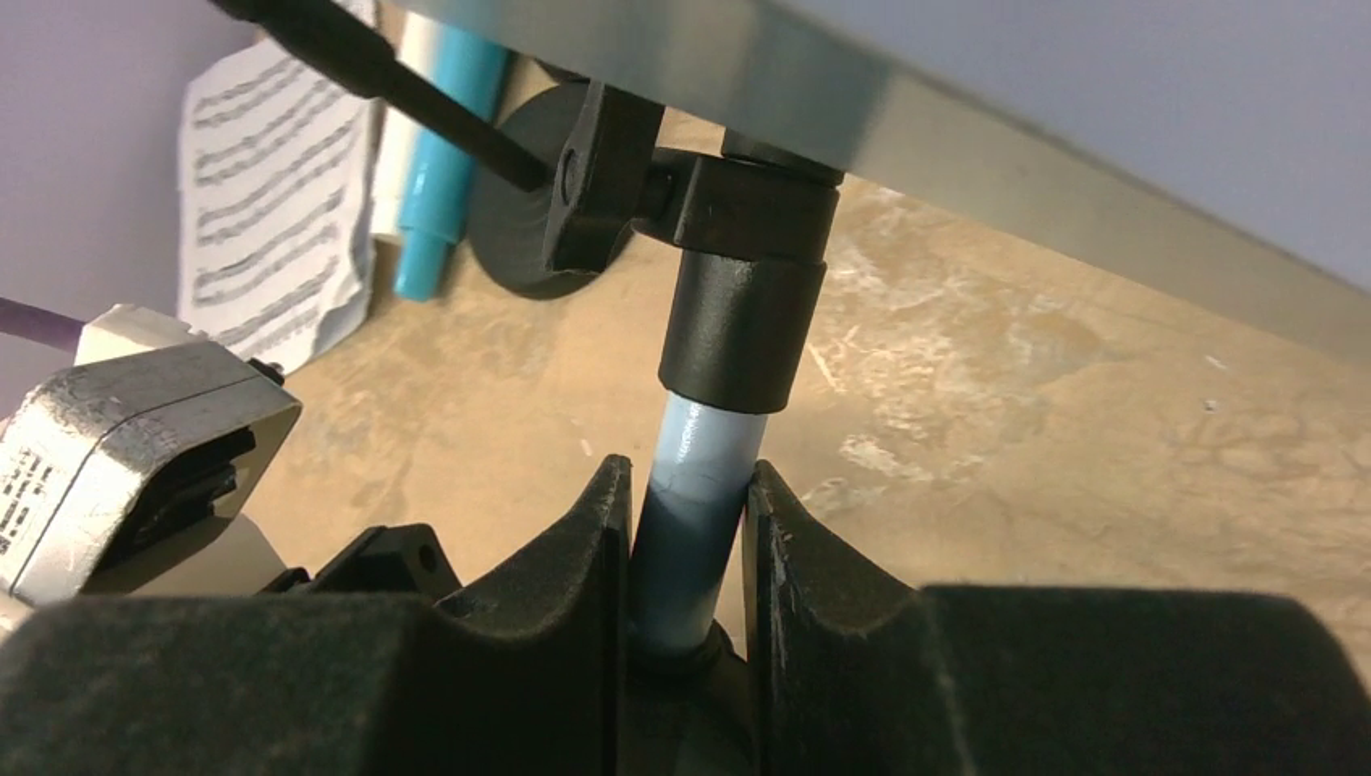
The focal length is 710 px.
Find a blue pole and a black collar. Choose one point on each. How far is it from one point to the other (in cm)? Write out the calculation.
Blue pole: at (697, 485), depth ≈ 13.0 cm
Black collar: at (747, 317), depth ≈ 12.2 cm
Difference across the image ≈ 3.1 cm
Depth difference = 13.0 - 12.2 = 0.8 cm
Distance = sqrt(difference across the image^2 + depth difference^2) = sqrt(3.1^2 + 0.8^2) = 3.2 cm
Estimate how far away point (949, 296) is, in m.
0.25
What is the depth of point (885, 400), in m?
0.25
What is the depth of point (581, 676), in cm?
7.3
